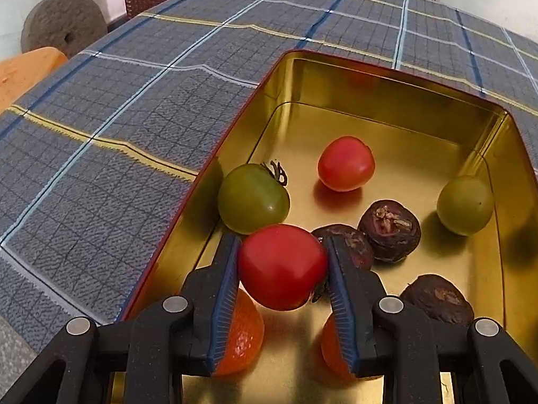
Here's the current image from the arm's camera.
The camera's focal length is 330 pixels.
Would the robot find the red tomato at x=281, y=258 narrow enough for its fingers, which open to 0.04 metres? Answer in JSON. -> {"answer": true}
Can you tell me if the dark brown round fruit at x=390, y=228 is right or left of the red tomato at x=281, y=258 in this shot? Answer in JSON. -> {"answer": "right"}
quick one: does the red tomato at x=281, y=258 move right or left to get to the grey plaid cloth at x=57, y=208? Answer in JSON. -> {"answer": "left"}
